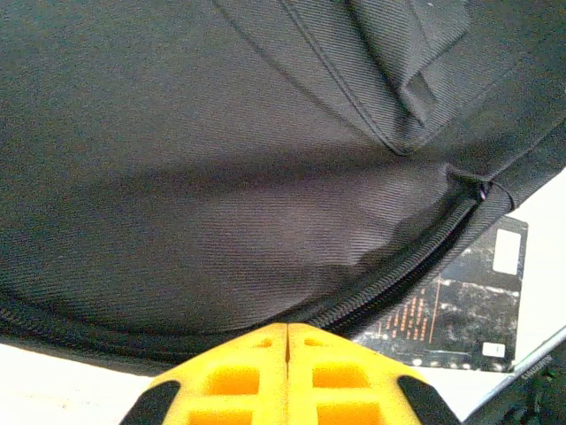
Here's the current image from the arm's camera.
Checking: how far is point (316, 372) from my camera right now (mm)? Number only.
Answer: 71
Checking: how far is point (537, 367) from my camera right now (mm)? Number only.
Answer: 354
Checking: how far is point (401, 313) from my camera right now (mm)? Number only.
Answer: 285
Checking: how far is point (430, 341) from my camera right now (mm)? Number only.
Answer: 296
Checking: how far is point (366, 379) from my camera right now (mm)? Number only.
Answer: 67
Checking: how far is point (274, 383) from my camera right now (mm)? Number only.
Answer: 64
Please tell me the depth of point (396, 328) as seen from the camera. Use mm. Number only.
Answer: 283
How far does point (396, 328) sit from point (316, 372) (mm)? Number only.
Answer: 238
